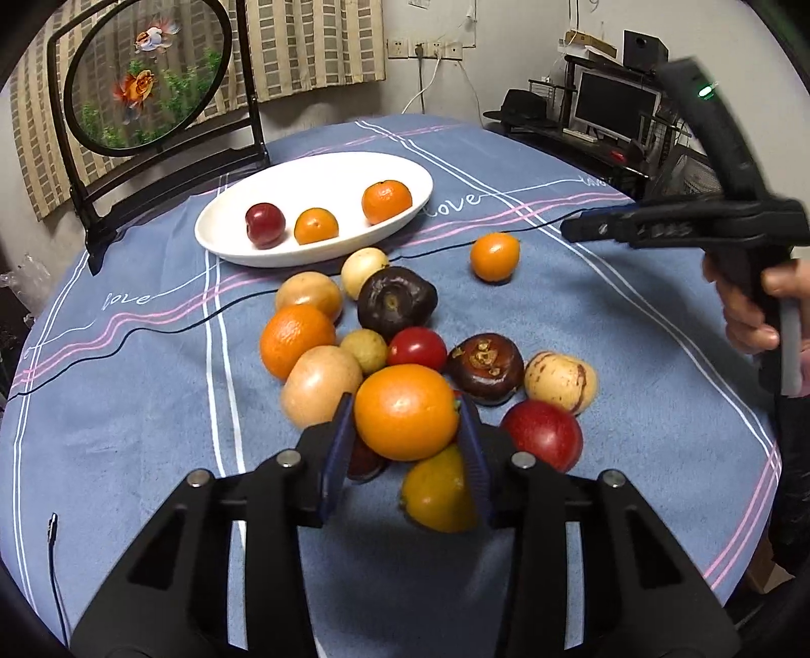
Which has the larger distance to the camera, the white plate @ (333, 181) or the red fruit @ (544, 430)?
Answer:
It would be the white plate.
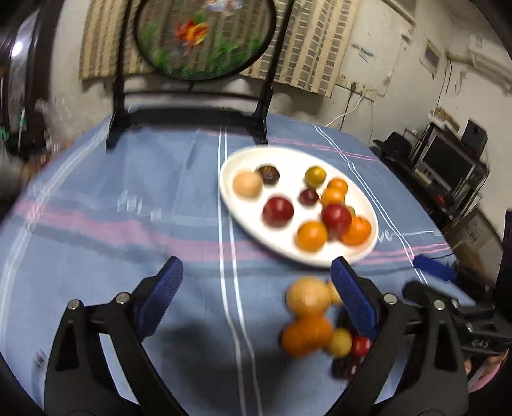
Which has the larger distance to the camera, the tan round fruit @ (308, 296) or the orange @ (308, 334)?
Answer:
It would be the tan round fruit.
